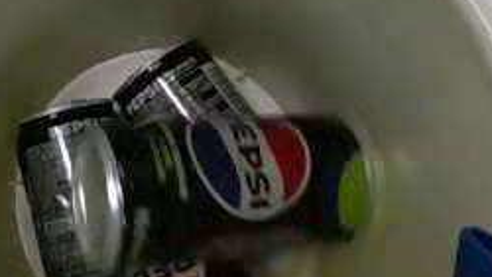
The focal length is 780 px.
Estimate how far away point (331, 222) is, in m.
0.307
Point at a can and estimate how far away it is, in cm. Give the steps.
Pixel: (126, 199)
Edge pixels: (75, 198), (370, 191)
Apparent span = sqrt((370 - 75)^2 + (198 - 191)^2) = 295 px
True span ≈ 12.6 cm
Depth = focal length * true span / apparent span = 780 * 12.6 / 295 = 33.3 cm
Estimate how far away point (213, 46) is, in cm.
37.3
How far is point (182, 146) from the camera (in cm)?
31.8
